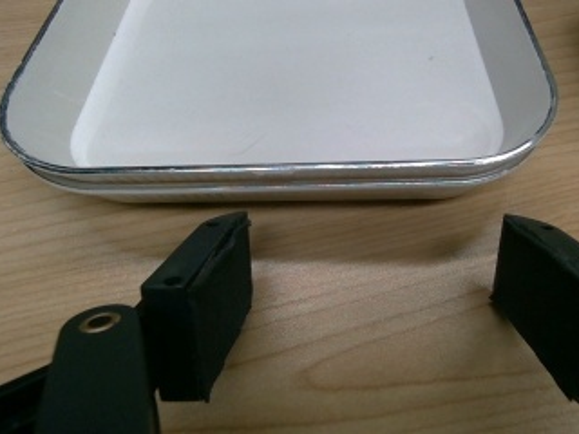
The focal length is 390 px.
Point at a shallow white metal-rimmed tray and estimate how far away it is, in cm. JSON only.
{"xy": [183, 100], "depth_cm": 13.5}
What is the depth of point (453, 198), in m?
0.12
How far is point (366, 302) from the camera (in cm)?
10.4
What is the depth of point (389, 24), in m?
0.16
